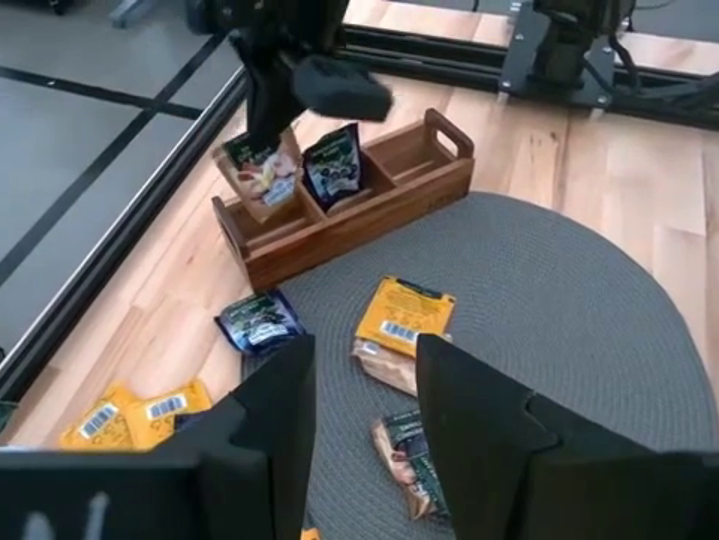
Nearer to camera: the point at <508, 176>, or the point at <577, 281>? point at <577, 281>
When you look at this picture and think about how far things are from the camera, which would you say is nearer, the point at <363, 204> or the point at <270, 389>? point at <270, 389>
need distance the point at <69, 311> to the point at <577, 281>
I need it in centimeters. 45.9
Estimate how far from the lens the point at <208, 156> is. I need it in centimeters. 55.2
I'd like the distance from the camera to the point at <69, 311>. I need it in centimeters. 41.7
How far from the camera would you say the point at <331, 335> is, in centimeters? 41.9
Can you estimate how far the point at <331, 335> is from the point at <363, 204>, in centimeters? 12.0
